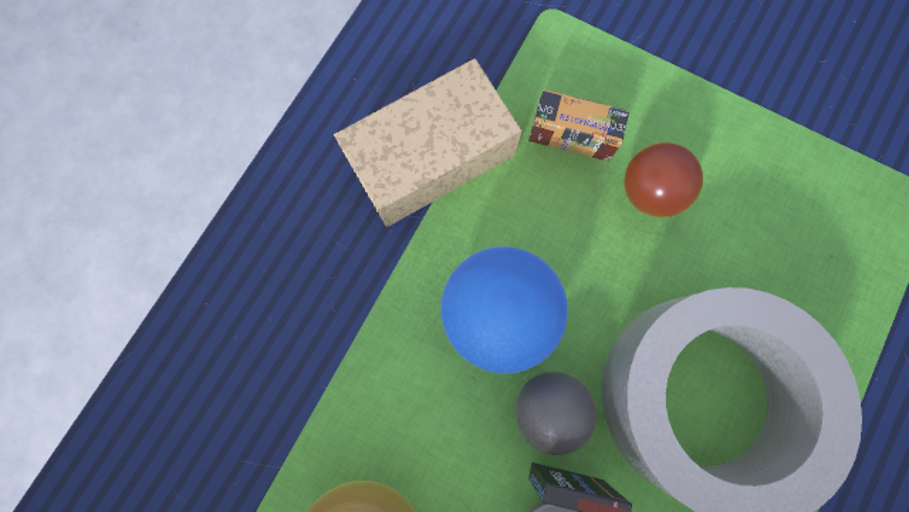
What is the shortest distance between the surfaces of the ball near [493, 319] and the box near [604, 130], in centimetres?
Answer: 7.6 cm
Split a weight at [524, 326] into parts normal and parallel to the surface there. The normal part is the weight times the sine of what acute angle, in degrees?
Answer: 67°
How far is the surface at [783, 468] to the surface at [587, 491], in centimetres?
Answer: 10.0 cm
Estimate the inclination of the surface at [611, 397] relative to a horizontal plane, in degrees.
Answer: 90°
